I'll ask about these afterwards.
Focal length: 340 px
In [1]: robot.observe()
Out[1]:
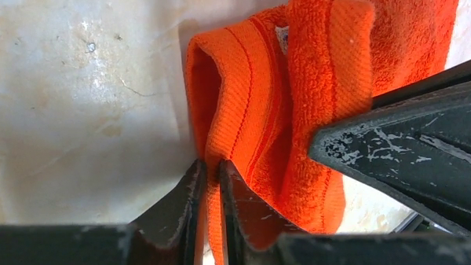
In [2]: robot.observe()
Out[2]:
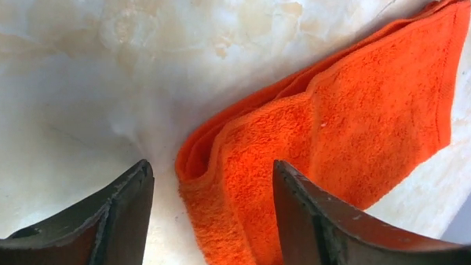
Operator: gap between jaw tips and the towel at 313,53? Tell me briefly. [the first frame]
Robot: About 2.6 in.
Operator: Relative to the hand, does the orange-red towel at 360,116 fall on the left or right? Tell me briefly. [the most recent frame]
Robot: For the orange-red towel at 360,116, it's right.
